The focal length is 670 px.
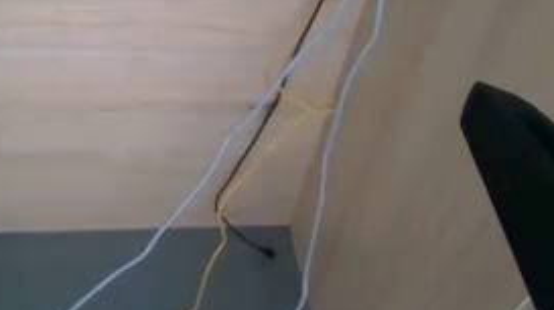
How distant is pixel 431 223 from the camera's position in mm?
767

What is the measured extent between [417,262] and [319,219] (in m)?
0.289

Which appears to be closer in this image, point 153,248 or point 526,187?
point 526,187

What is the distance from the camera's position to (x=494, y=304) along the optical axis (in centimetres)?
66.7

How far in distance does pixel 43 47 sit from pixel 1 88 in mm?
95

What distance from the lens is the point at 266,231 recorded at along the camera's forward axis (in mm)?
1193

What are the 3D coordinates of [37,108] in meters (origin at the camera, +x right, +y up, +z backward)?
(-0.344, 0.064, -0.918)

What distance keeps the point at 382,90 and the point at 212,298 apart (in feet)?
1.515

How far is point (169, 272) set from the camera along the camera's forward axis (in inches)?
43.53

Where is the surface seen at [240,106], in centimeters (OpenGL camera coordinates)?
(-5.8, 6.9, -99.3)

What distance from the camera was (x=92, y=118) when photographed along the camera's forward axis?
95.3cm

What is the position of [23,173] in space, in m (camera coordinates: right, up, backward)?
(-0.401, -0.032, -1.008)

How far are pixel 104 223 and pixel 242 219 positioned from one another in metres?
0.242

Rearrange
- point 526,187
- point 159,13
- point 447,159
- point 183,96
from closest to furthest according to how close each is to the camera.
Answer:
point 526,187, point 447,159, point 159,13, point 183,96

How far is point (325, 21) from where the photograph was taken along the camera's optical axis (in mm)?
895

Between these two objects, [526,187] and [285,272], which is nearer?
[526,187]

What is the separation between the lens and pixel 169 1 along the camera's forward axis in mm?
832

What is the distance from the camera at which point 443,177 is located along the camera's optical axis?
73.8 cm

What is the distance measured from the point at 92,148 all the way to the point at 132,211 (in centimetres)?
16.8

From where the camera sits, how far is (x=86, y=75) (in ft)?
2.929

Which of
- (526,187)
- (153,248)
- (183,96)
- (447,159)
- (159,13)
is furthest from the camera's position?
(153,248)

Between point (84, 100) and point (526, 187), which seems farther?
point (84, 100)

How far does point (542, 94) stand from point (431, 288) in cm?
26.7
